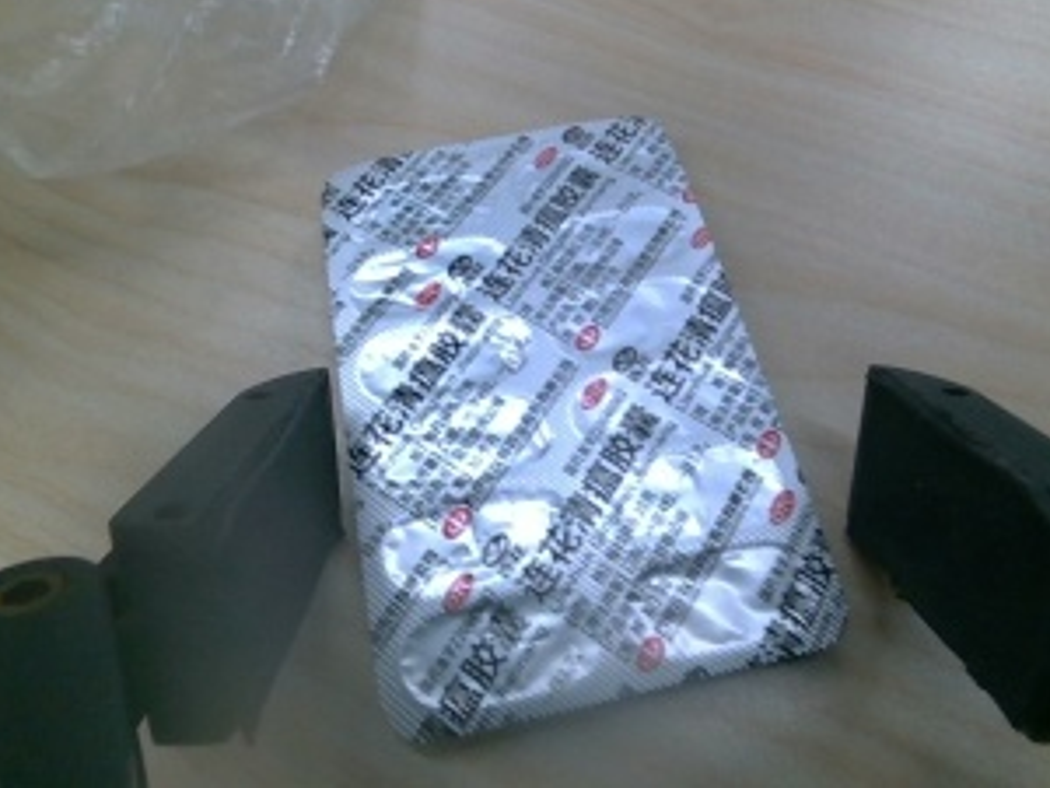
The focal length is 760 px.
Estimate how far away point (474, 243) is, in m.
0.115
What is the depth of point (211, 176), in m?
0.132
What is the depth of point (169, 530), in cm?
6.3
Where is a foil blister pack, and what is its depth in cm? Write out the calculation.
Location: (589, 541)
Edge pixels: (349, 464), (757, 368)
Apparent size = √((757 - 349)² + (464 - 368)²) = 419 px
Real size ≈ 5.7 cm
Depth = focal length · real size / apparent size = 760 · 5.7 / 419 = 10.3 cm
